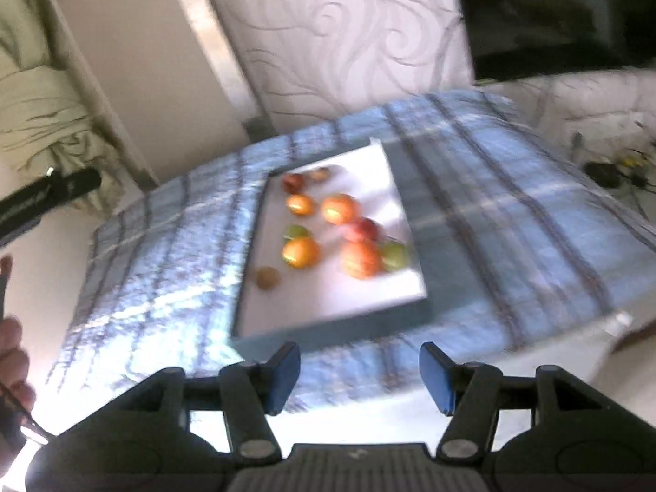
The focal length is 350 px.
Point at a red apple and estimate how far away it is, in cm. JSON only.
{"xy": [363, 230], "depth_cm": 34.7}
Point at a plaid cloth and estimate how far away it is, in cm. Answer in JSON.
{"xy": [528, 253], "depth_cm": 29.9}
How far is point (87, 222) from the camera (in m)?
0.68
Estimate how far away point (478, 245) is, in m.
0.33
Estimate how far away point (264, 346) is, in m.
0.28
